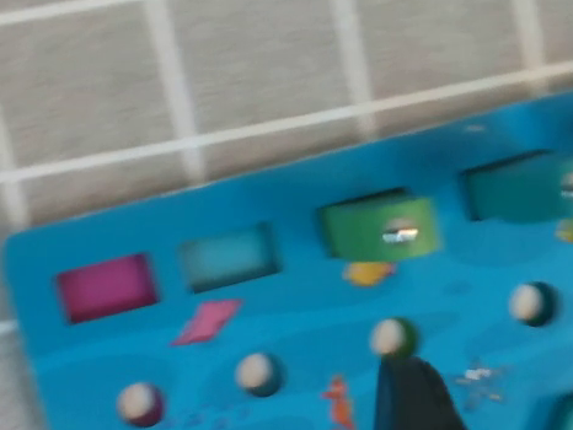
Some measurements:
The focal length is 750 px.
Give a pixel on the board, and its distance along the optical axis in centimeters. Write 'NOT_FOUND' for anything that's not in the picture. 266,308, 19.5 centimeters
